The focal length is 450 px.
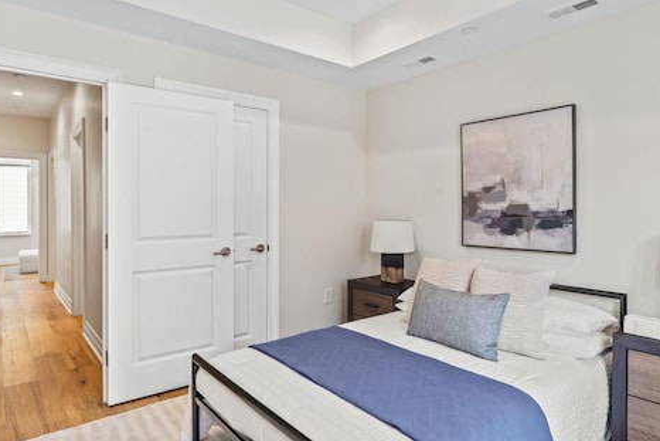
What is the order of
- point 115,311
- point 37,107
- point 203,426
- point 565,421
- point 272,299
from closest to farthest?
1. point 565,421
2. point 203,426
3. point 115,311
4. point 272,299
5. point 37,107

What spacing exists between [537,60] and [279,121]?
210cm

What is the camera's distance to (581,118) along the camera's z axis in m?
2.75

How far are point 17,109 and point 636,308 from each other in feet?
27.3

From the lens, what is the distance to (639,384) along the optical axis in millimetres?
2140

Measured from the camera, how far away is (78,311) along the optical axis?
5.53m

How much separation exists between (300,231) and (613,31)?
2.81 meters

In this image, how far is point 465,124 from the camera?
138 inches

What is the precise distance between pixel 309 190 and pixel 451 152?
132 centimetres

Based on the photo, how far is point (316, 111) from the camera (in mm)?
4168

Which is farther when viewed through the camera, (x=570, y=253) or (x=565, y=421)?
(x=570, y=253)

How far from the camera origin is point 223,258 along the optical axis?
3.56 meters

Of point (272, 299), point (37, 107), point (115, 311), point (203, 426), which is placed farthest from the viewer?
point (37, 107)

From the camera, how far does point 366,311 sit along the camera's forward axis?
393 cm

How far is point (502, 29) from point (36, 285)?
797 cm

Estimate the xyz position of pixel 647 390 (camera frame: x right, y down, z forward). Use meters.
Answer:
(1.57, 0.84, 2.11)

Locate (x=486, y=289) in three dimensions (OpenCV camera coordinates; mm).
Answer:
(960, 422, 2685)

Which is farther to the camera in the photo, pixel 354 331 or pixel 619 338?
pixel 354 331

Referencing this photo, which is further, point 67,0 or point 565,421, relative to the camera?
point 67,0

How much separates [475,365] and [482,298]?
398 mm

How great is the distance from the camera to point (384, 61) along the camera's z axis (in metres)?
3.60

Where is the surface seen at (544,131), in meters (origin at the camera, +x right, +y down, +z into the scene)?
(1.46, -0.61, 2.93)

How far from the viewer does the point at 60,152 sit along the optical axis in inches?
262
